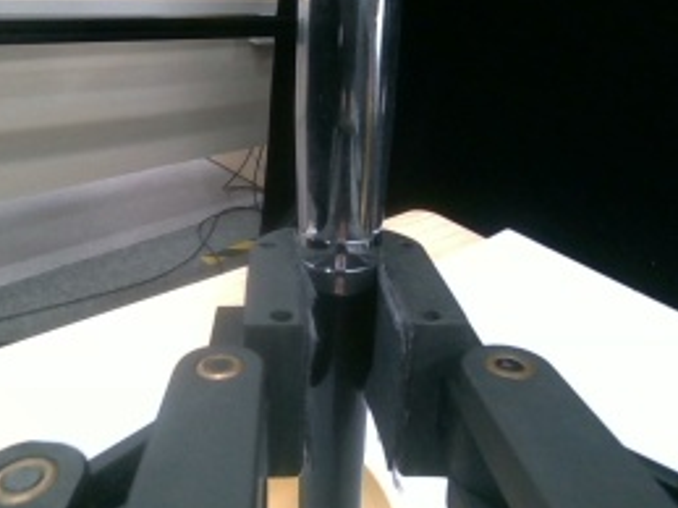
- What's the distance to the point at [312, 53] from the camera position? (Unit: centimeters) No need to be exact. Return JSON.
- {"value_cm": 8}
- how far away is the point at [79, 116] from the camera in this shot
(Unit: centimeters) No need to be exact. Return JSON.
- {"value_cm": 134}
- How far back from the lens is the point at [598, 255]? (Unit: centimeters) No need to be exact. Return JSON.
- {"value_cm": 118}
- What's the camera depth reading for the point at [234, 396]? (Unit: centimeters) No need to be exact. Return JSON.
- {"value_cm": 6}
